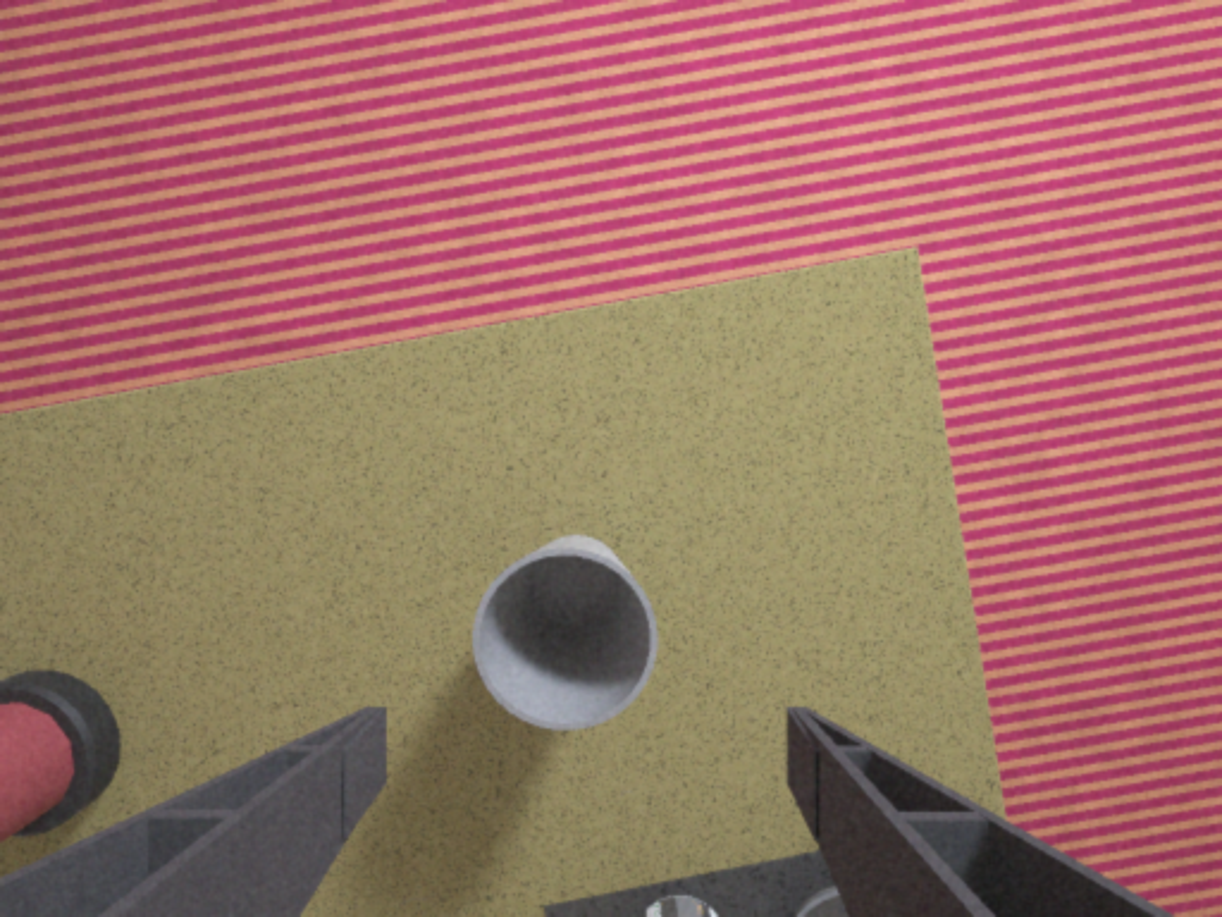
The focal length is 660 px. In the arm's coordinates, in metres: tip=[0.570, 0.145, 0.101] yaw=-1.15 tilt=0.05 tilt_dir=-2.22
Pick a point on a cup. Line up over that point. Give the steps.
Cup: pixel (564, 636)
Where the gripper would land: (598, 555)
Error right in the picture: about -0.020 m
Error up in the picture: about -0.055 m
Picture right, in the arm's axes = (cos(yaw), sin(yaw)) = (cos(-1.15), sin(-1.15)) = (0.408, -0.913)
Picture up, in the arm's axes = (-sin(yaw), cos(yaw)) = (0.913, 0.408)
Move = error right * picture right + error up * picture up = -0.020 * (0.408, -0.913) + (-0.055) * (0.913, 0.408) = (-0.058, -0.004) m
Target = tip + move = (0.570, 0.145) + (-0.058, -0.004) = (0.512, 0.141) m
Distance to move = sqrt((-0.058)^2 + (-0.004)^2) = 0.058 m
Lined up already (within 0.02 m)? 0.058 >= 0.02, so no
